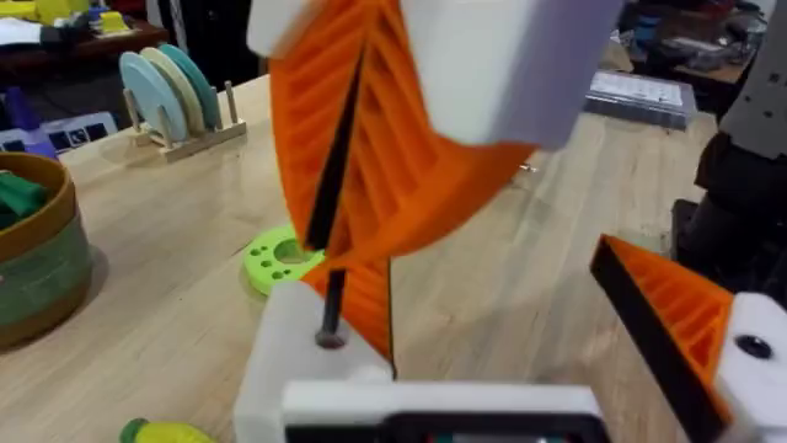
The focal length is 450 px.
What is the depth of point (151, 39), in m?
1.421
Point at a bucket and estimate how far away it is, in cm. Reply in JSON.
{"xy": [43, 263], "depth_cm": 31.8}
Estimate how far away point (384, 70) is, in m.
0.119
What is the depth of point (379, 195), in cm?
12.4
